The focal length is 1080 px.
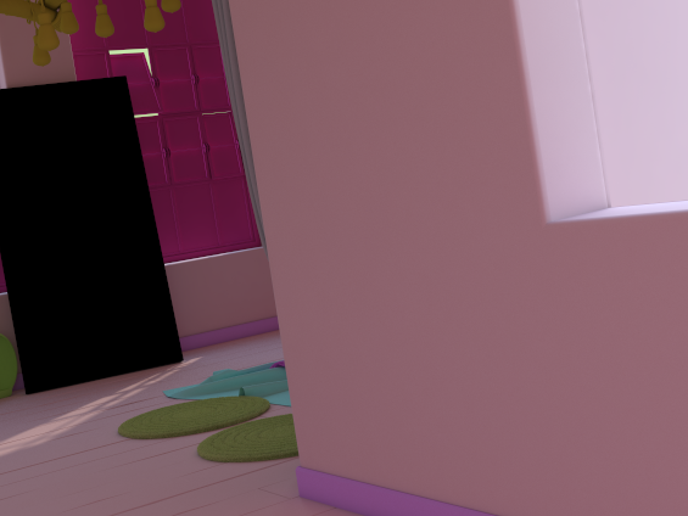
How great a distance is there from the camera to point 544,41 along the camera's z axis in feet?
9.07

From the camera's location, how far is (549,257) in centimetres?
275

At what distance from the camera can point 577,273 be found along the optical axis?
2.68 metres

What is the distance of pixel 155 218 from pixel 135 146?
2.70 feet

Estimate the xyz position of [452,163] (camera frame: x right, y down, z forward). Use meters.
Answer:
(0.30, -0.26, 3.00)

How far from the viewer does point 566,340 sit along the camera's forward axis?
275 cm

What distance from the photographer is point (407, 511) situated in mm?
3423

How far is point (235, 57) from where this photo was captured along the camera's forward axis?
394 centimetres

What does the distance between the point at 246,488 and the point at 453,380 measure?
1.37 m

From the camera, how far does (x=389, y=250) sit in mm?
3304

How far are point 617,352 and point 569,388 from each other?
8.1 inches

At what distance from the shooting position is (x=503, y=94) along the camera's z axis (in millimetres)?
2788

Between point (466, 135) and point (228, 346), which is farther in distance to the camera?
point (228, 346)

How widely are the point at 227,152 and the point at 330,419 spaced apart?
569 centimetres

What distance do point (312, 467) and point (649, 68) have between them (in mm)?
1812

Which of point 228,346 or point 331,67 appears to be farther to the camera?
point 228,346

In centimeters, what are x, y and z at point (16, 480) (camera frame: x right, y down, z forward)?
(-150, 102, 493)

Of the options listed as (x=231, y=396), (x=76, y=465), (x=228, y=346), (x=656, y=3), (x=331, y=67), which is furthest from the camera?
(x=228, y=346)

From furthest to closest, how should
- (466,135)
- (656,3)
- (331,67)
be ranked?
(331,67), (656,3), (466,135)

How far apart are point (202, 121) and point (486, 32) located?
6.44m

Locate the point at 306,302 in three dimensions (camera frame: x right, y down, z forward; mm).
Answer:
(-131, 153, 3747)

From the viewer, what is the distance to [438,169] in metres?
3.05

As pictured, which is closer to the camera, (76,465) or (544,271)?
(544,271)
